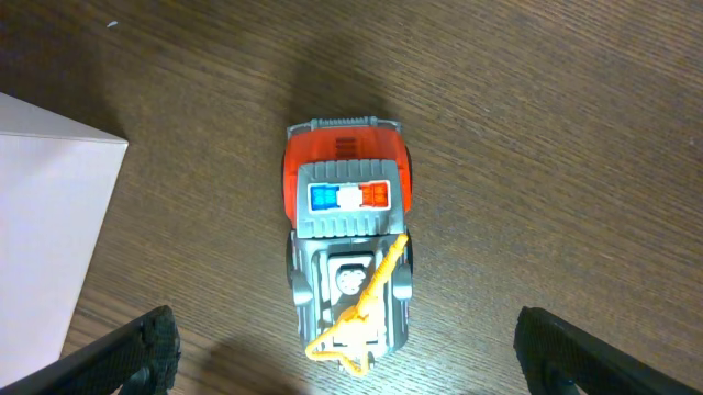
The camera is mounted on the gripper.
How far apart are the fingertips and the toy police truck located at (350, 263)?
0.04 m.
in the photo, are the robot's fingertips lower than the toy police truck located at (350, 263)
Yes.
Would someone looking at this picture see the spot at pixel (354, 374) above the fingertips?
No.
